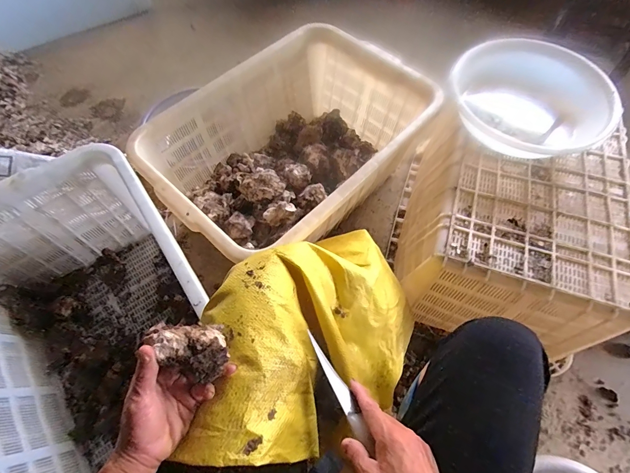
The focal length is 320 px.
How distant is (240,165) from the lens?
2.846ft

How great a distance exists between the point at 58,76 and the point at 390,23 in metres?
1.371

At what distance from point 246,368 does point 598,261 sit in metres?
0.612

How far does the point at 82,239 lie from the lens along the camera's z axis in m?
0.809

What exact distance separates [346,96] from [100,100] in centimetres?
84.5

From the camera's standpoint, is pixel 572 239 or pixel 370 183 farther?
pixel 370 183

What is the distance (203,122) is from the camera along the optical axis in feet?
2.640

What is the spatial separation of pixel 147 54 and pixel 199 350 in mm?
1329

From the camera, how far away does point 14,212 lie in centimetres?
68.7

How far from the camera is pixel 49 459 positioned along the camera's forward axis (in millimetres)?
600

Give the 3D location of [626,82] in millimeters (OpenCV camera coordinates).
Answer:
(1071, -529, 1118)

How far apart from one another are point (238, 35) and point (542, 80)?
1198 millimetres

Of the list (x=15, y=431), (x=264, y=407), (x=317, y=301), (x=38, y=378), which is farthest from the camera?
(x=38, y=378)

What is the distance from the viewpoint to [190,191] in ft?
2.885

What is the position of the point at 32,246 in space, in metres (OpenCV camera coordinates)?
(-0.653, 0.023, 0.752)

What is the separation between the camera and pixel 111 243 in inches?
33.70

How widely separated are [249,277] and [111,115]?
1009 mm

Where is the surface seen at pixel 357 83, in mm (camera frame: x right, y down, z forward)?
(120, -434, 921)

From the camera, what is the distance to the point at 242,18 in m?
1.424

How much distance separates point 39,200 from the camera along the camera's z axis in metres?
0.684

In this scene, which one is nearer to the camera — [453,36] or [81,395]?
[81,395]

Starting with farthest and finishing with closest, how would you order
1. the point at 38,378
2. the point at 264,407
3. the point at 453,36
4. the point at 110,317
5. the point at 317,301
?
1. the point at 453,36
2. the point at 110,317
3. the point at 38,378
4. the point at 317,301
5. the point at 264,407

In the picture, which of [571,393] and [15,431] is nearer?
[15,431]
